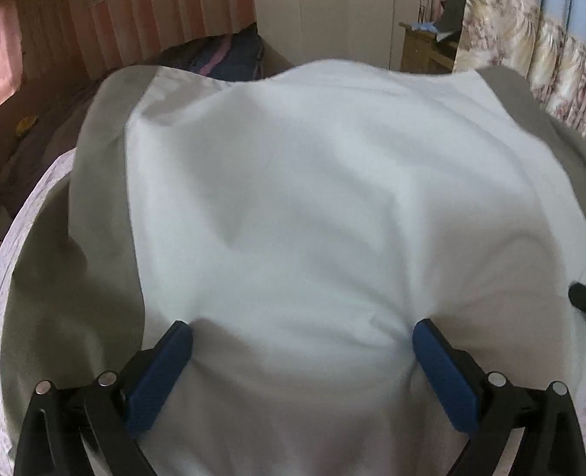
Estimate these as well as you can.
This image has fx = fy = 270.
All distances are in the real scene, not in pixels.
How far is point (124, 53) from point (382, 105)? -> 3375 millimetres
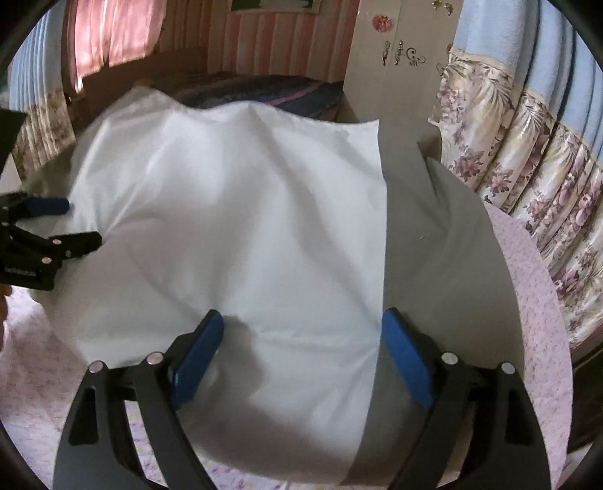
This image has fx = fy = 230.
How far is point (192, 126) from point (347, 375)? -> 253 millimetres
